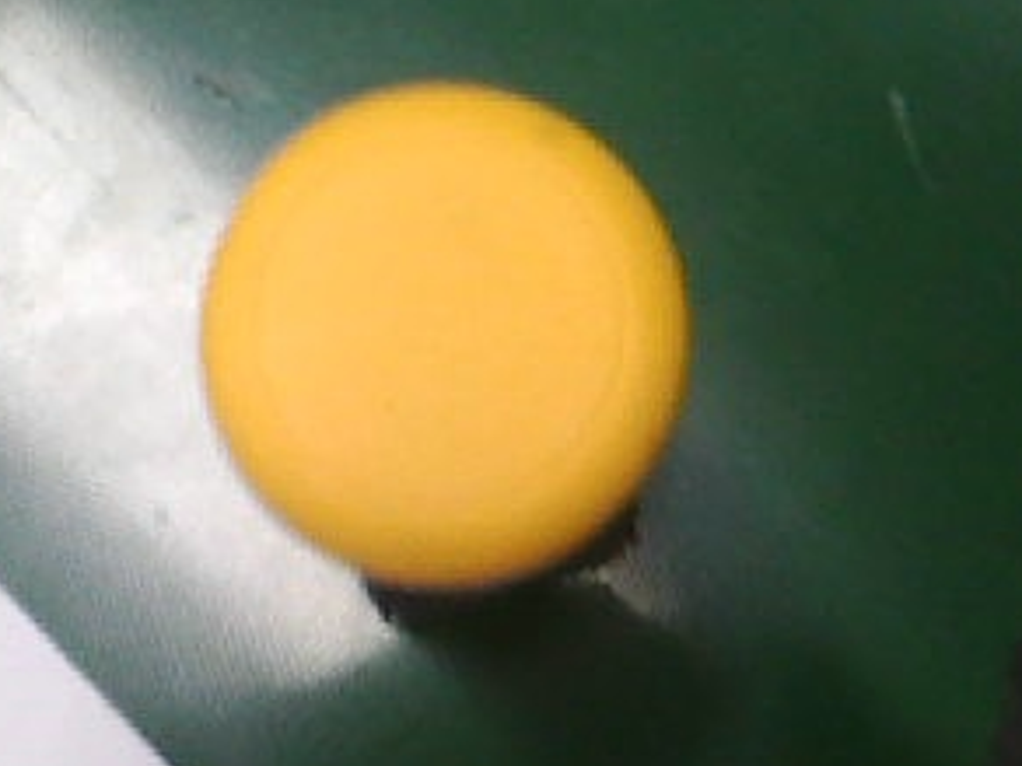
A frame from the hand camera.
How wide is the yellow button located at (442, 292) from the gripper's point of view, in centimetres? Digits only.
3.2

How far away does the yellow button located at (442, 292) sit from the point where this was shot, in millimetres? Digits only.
110

